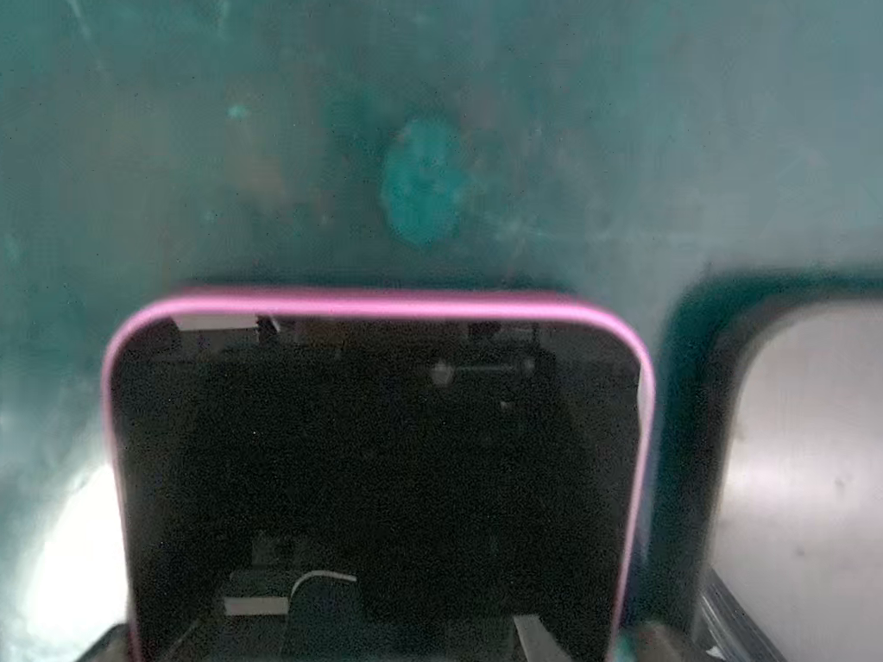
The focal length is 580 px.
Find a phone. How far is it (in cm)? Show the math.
Location: (382, 455)
Opposite edges: (128, 574), (627, 574)
Size in pixels = 627 - 128 = 499 px
Real size ~ 7.4 cm
Distance = focal length * real size / size in pixels = 580 * 7.4 / 499 = 8.6 cm
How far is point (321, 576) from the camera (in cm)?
8.6
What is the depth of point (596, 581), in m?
0.088
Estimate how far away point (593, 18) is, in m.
0.076
